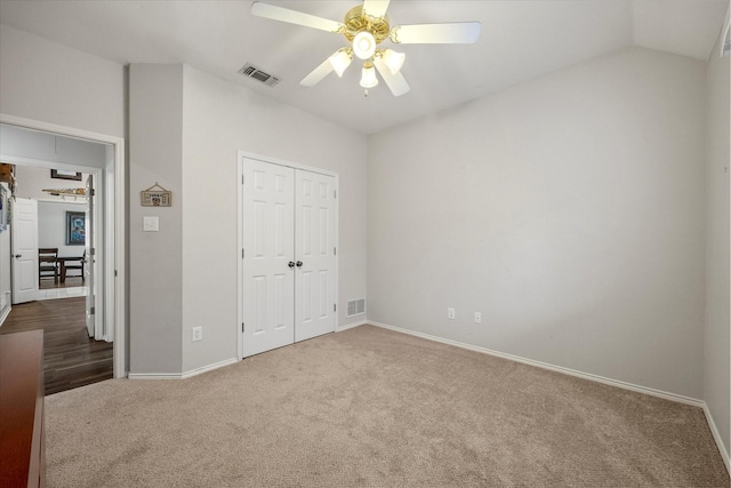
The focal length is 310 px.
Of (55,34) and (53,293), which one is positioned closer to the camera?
(55,34)

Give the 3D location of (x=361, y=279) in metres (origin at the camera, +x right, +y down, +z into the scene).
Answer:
(-0.06, 0.50, 4.32)

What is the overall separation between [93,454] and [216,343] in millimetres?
1209

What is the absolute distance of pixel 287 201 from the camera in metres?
3.48

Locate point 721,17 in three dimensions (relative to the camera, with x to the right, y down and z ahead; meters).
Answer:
(2.07, -1.31, 1.79)

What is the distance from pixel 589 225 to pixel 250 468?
3.00m

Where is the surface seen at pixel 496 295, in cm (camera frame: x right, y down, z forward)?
(135, 53, 317)

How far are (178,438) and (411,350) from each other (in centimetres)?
219

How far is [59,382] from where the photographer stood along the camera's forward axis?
258 cm

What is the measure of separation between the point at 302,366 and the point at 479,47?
3.11 m

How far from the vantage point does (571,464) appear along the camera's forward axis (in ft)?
5.37

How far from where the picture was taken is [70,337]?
148 inches

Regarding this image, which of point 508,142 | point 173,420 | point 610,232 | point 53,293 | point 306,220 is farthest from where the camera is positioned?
point 53,293

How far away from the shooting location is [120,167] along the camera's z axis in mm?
2594

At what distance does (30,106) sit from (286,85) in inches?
75.3

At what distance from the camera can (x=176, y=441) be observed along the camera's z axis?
5.93ft

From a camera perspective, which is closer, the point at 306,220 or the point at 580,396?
the point at 580,396

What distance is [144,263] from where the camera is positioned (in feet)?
8.62

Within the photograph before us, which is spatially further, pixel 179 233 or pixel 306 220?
pixel 306 220

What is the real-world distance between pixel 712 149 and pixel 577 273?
3.87 feet

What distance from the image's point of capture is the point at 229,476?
1553mm

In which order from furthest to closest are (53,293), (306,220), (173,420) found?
(53,293)
(306,220)
(173,420)

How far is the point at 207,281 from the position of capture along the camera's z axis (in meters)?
2.84
